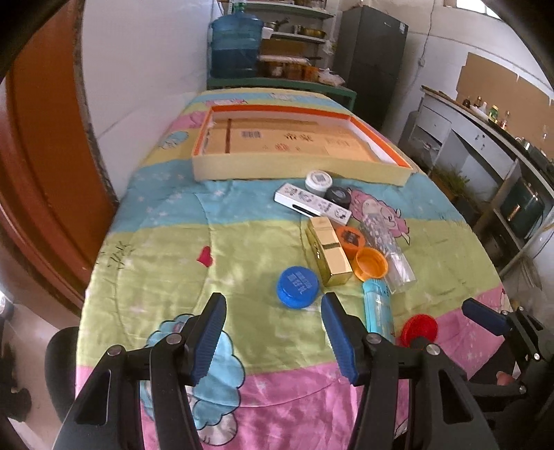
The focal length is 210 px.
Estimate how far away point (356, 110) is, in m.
1.805
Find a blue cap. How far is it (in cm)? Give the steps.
Position in the image: (297, 285)
Endpoints: (290, 307), (304, 267)
Span in the image = √((304 - 290)² + (307 - 267)²) = 42 px
Real span ≈ 3.0 cm
Distance = focal length · real span / span in the image = 210 · 3.0 / 42 = 15.0 cm
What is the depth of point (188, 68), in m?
0.438
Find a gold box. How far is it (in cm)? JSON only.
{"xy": [335, 271], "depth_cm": 15.0}
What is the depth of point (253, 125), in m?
0.351
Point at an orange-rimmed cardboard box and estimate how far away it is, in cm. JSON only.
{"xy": [243, 141], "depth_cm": 28.8}
